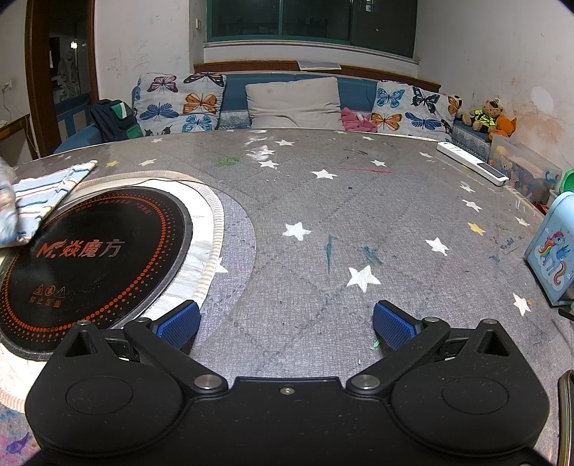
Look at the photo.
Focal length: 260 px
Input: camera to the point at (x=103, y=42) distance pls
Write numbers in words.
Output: one hundred twenty-three centimetres
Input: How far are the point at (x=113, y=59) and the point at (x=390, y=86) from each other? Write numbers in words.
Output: two hundred one centimetres
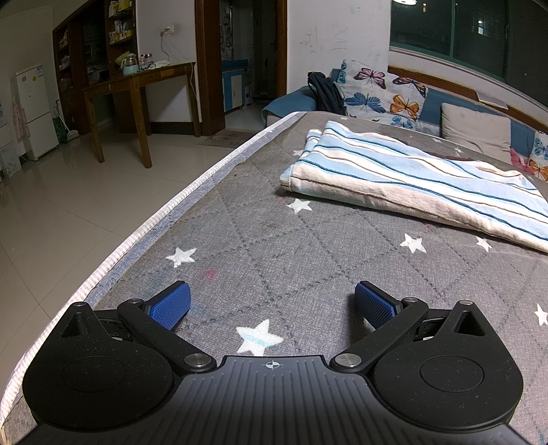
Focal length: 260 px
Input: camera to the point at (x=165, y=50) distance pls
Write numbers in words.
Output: one hundred ninety-two centimetres
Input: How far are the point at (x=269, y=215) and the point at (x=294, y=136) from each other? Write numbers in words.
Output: twenty-one centimetres
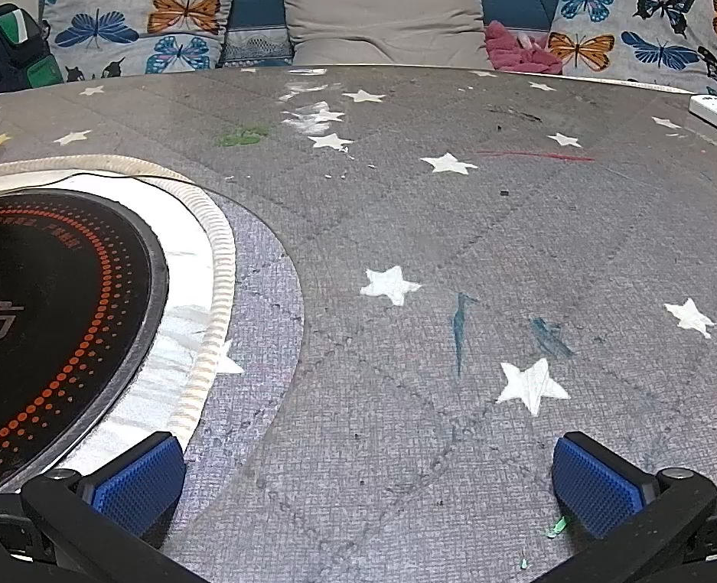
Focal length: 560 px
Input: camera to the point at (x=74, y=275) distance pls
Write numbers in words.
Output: twenty-two centimetres
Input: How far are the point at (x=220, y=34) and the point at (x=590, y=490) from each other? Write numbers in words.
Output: one hundred seventy centimetres
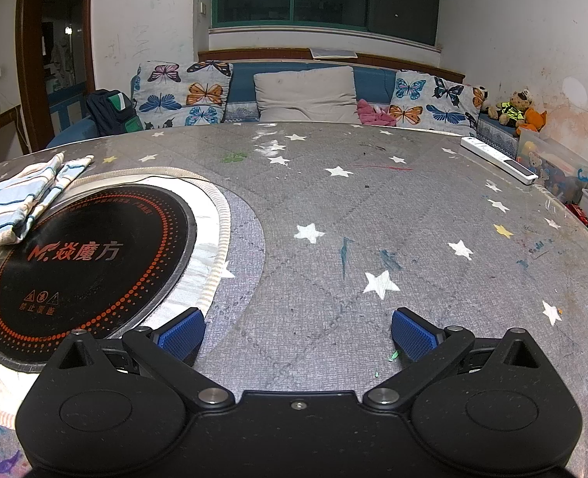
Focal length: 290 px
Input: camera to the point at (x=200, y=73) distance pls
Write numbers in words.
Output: one hundred forty centimetres
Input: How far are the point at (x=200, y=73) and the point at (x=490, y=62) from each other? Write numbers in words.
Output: one hundred ninety-seven centimetres
